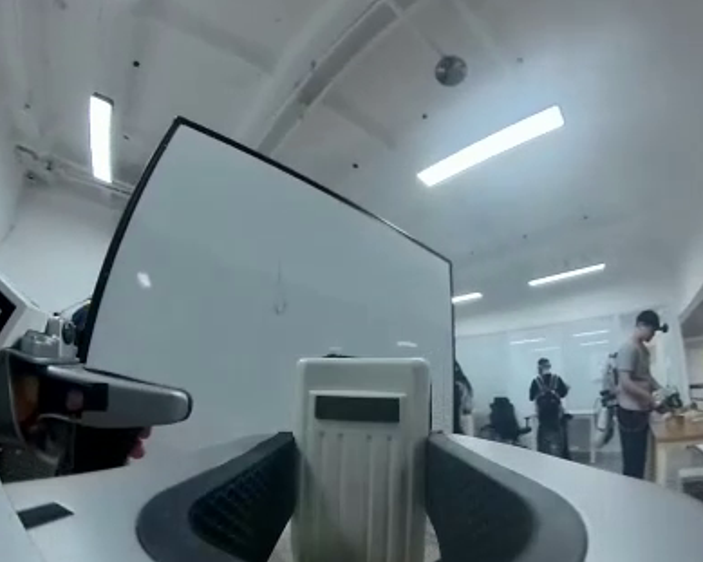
Input: Which one is closer to the lens, pixel (458, 47) or pixel (196, 85), in this image? Tell me briefly.
Output: It's pixel (458, 47).
Input: How do pixel (420, 423) and pixel (411, 69) compare, which is closer to the camera? Tell me briefly.
Output: The nearer one is pixel (420, 423).
Input: Of pixel (510, 154) and pixel (617, 264), which is a longer way from the camera? Tell me briefly.
Output: Pixel (617, 264) is more distant.
Input: What is the Euclidean distance between pixel (346, 290) and pixel (411, 69)? Tell me briefly.
Output: Best guess: 2.27 metres.
Input: How far away from the viewer does pixel (346, 290) sit? Tell me briefly.
Output: Its depth is about 0.86 metres.
Input: how far between pixel (510, 154) and pixel (196, 85)
Tell me briefly.
Output: roughly 3.41 metres
